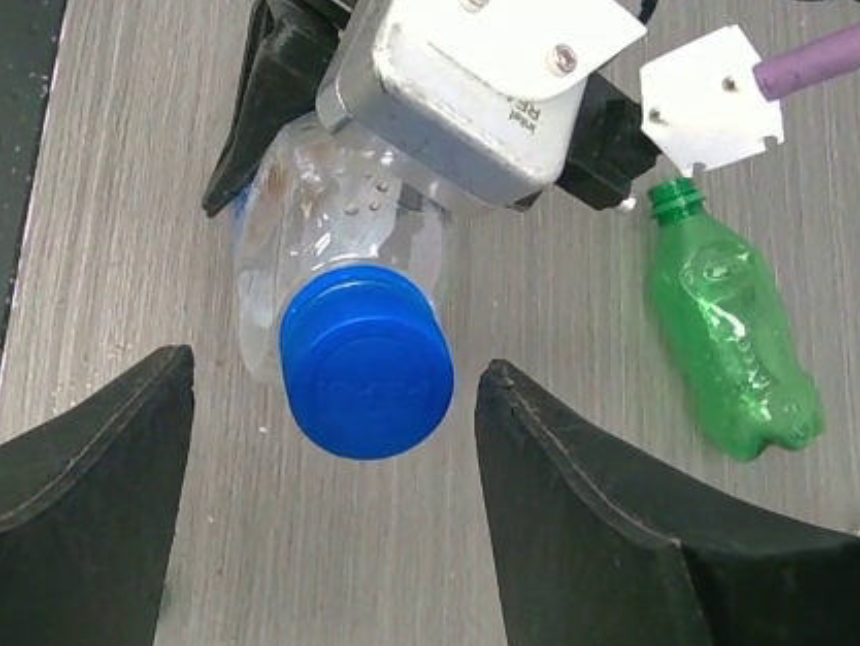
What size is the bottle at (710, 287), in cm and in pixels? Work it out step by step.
Real size ≈ 15.0 cm
Endpoints: (670, 183), (772, 444)
Size in pixels = √((772 - 670)² + (444 - 183)²) = 280 px
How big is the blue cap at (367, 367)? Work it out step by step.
Real size ≈ 3.5 cm
Endpoints: (367, 267), (367, 459)
Size in pixels = 459 - 267 = 192 px
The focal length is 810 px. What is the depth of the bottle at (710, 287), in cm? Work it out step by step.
Depth = focal length · real size / size in pixels = 810 · 15.0 / 280 = 43.4 cm
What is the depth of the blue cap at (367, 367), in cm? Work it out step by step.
Depth = focal length · real size / size in pixels = 810 · 3.5 / 192 = 14.8 cm
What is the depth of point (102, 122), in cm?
41.8
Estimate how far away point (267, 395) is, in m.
0.409
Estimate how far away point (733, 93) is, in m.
0.135
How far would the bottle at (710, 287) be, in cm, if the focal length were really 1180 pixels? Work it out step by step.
Depth = focal length · real size / size in pixels = 1180 · 15.0 / 280 = 63.2 cm
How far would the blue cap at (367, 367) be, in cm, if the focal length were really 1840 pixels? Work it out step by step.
Depth = focal length · real size / size in pixels = 1840 · 3.5 / 192 = 33.5 cm
